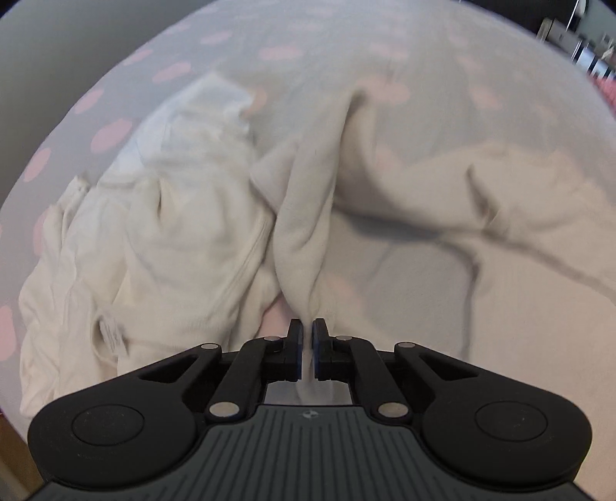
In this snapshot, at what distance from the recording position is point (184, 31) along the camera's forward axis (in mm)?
454

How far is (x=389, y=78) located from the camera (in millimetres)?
339

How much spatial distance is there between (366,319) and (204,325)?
0.11 metres

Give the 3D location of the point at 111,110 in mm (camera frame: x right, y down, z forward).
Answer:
(-311, -232, 324)

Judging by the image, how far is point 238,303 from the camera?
178mm

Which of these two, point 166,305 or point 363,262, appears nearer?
point 166,305

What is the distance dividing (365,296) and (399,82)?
0.31 m

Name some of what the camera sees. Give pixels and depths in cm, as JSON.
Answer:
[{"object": "crumpled white garment", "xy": [153, 231], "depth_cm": 17.3}]

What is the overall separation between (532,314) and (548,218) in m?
0.13

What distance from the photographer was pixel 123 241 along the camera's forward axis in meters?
0.18

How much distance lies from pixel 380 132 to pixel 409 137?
0.108 feet

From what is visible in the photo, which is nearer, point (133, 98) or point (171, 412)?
point (171, 412)

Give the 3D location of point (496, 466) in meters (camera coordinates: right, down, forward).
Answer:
(0.036, 0.040, 0.035)

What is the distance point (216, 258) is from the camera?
0.593 feet

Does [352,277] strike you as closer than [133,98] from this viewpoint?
Yes

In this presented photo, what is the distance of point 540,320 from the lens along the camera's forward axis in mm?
200

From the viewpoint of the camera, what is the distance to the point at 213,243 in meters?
0.18

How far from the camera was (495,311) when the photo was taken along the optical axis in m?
0.20
